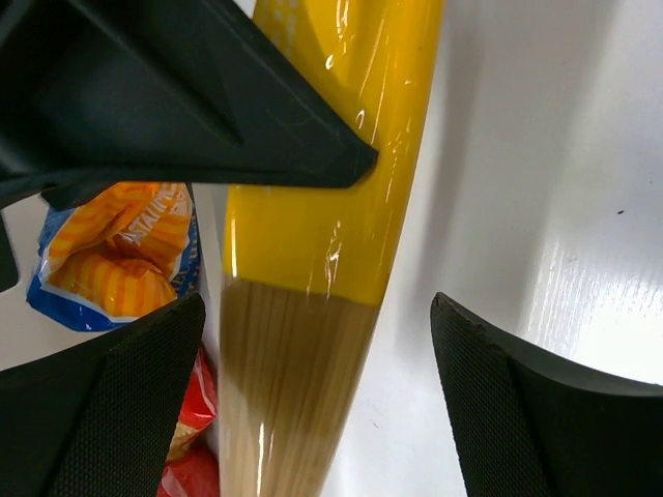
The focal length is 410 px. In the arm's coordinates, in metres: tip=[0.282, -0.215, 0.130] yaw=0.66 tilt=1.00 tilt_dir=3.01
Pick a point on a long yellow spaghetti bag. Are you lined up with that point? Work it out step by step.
Long yellow spaghetti bag: pixel (309, 253)
Where the gripper would land, going straight down: (314, 297)
Offset right in the image ~ 0.021 m
Offset up in the image ~ 0.024 m
Image right, in the arm's axes = (cos(yaw), sin(yaw)) = (cos(0.66), sin(0.66)) = (0.790, 0.613)
Image up, in the arm's axes = (-sin(yaw), cos(yaw)) = (-0.613, 0.790)
Move = offset right * image right + offset up * image up = 0.021 * (0.790, 0.613) + 0.024 * (-0.613, 0.790) = (0.002, 0.032) m
New position = tip + move = (0.282, -0.215) + (0.002, 0.032) = (0.284, -0.183) m
Distance to move = sqrt(0.002**2 + 0.032**2) = 0.032 m
Lined up (within 0.02 m)? 0.032 >= 0.02, so no
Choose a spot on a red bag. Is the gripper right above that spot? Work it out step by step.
Red bag: pixel (190, 476)
Where the gripper would land, going straight down: (314, 297)
Offset right in the image ~ -0.194 m
Offset up in the image ~ -0.225 m
Image right, in the arm's axes = (cos(yaw), sin(yaw)) = (cos(0.66), sin(0.66)) = (0.790, 0.613)
Image up, in the arm's axes = (-sin(yaw), cos(yaw)) = (-0.613, 0.790)
Move = offset right * image right + offset up * image up = -0.194 * (0.790, 0.613) + (-0.225) * (-0.613, 0.790) = (-0.015, -0.297) m
New position = tip + move = (0.282, -0.215) + (-0.015, -0.297) = (0.267, -0.512) m
Distance to move = sqrt((-0.015)**2 + (-0.297)**2) = 0.297 m
Lined up (within 0.02 m)? 0.297 >= 0.02, so no
